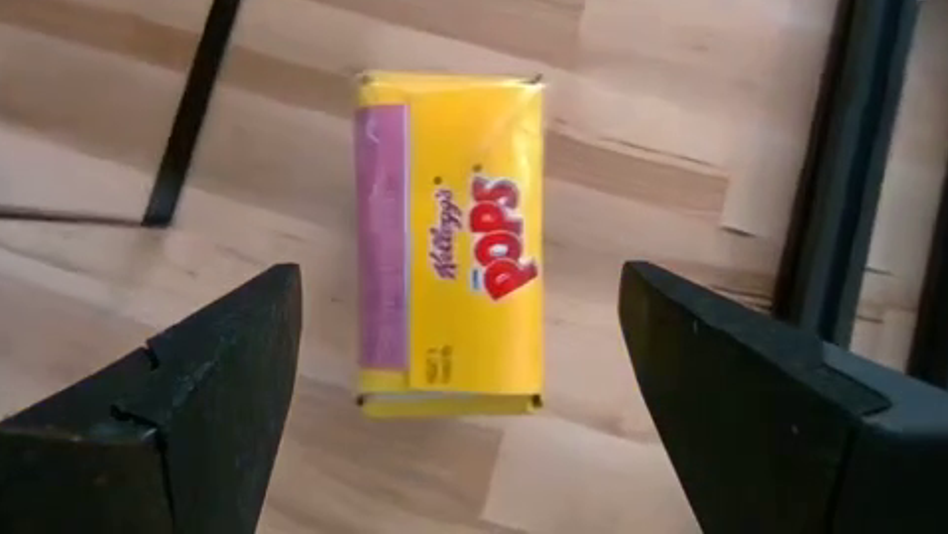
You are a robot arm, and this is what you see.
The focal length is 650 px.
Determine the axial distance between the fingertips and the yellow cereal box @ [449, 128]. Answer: 0.028 m
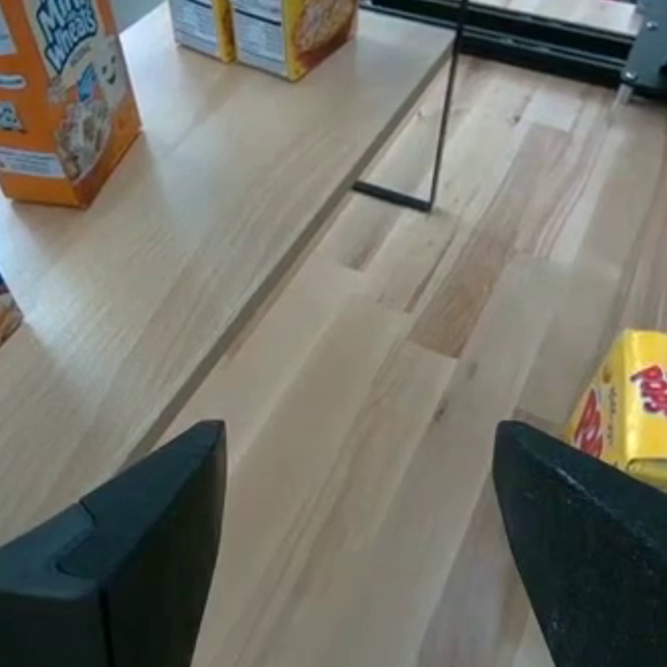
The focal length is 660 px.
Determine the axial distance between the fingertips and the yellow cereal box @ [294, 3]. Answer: 0.292 m
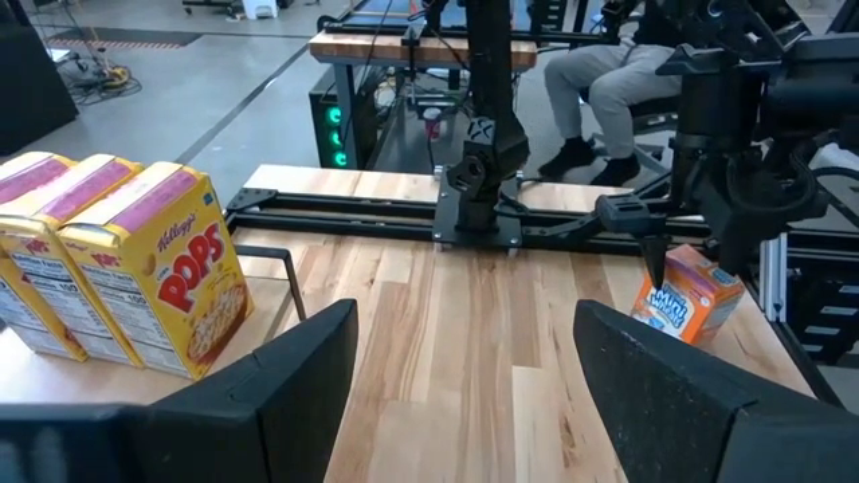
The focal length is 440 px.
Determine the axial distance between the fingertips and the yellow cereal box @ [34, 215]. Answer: 0.120 m
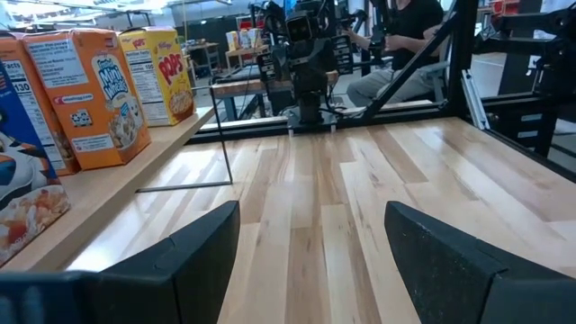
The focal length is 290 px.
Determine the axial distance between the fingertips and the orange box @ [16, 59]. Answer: 0.150 m
